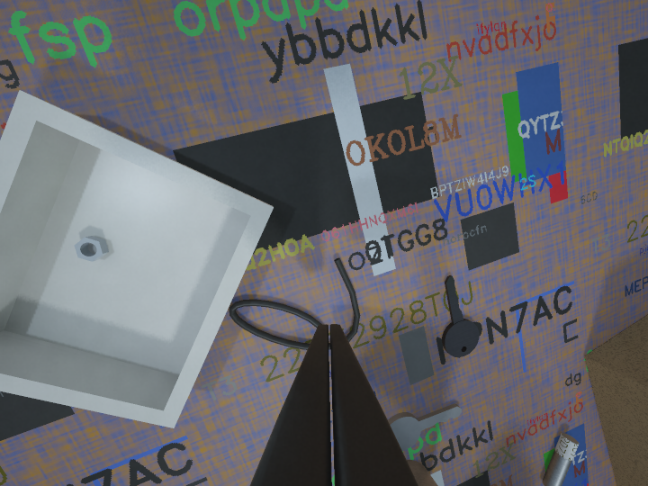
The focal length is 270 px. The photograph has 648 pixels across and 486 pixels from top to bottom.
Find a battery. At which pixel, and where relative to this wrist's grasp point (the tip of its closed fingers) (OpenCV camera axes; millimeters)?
(561, 461), offset (180, 127, 79)

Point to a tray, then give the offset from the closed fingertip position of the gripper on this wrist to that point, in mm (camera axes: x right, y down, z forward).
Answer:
(122,297), offset (-98, -15, 1)

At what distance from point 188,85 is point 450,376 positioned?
226 millimetres

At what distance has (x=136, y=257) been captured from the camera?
12.5 cm

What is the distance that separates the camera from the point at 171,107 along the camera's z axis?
121 mm

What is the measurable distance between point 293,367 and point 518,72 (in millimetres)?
216

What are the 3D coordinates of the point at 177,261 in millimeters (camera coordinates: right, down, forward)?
(-71, 9, 129)

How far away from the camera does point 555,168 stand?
170mm

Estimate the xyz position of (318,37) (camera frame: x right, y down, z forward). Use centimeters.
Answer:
(-0.3, -10.0, 12.9)

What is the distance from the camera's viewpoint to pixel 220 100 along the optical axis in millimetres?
125

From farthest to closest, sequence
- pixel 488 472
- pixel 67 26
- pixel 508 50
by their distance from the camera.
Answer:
pixel 488 472 > pixel 508 50 > pixel 67 26

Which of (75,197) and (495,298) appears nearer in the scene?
(75,197)

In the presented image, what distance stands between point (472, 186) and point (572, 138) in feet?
0.25

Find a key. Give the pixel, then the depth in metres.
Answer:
(458, 326), 0.170 metres

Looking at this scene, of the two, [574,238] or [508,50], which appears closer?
[508,50]

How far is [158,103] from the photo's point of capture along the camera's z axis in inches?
4.72

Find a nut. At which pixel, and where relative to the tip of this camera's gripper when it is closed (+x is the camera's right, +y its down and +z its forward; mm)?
(85, 251), offset (-109, -37, -7)

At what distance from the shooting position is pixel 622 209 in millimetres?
187

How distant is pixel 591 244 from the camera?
18.6cm

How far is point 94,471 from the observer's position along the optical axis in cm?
14.0
